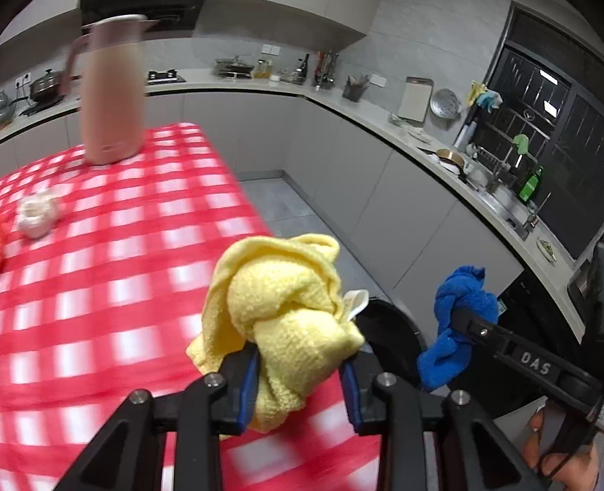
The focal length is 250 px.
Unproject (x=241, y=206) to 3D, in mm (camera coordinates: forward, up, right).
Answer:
(317, 52, -77)

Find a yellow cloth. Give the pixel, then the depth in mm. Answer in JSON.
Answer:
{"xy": [285, 304], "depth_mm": 86}

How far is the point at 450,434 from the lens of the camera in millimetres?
47

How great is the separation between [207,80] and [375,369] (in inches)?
73.61

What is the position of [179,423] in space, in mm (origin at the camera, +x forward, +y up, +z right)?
(49, -46, -33)

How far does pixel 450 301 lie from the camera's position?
0.166 m

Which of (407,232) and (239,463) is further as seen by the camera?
(407,232)

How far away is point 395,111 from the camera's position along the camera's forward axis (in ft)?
5.555

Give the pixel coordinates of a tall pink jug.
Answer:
(110, 93)

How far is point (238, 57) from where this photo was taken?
1.561m

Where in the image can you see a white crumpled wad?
[36, 215]

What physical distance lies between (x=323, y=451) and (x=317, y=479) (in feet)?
0.074

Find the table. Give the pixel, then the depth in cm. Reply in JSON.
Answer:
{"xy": [100, 283], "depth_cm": 18.1}

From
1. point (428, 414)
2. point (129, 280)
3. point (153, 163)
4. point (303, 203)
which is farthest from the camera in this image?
point (303, 203)

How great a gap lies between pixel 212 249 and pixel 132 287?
0.300 feet

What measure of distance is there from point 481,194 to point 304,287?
1591 mm

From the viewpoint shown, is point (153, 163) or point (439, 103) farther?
point (439, 103)

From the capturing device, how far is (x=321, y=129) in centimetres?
161.5

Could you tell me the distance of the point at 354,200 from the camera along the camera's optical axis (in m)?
1.542

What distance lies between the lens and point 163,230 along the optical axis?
252 millimetres

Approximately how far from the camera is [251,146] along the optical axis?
1.823 meters
